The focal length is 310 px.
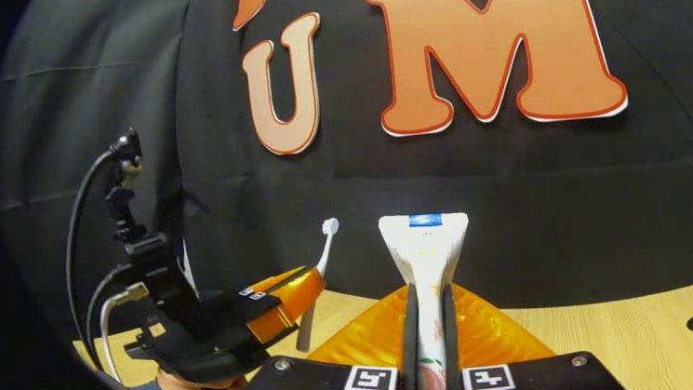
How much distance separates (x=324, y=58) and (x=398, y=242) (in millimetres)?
442

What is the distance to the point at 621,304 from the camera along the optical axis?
0.293 metres

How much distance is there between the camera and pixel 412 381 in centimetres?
7.3

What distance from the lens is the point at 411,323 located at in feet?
0.348

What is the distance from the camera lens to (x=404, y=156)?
42.9 centimetres

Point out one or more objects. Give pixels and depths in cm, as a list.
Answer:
- toothpaste [423, 256]: 14.3 cm

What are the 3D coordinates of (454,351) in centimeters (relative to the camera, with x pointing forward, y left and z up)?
(8.2, -3.1, -6.0)

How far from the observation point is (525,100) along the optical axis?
0.968ft

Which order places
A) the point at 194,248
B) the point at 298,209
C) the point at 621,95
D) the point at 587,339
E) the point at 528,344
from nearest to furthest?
the point at 528,344 → the point at 621,95 → the point at 587,339 → the point at 298,209 → the point at 194,248

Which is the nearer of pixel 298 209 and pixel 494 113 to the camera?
pixel 494 113

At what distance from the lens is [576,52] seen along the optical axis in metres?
0.233

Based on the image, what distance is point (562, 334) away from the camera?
30.6 centimetres

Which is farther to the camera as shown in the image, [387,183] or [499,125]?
[387,183]

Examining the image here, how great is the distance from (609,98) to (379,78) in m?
0.328

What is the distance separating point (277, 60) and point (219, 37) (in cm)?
31.0

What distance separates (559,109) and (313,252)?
1.749ft

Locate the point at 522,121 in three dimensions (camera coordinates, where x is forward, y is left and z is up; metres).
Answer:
(0.308, -0.212, 0.100)

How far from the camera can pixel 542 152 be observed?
304mm
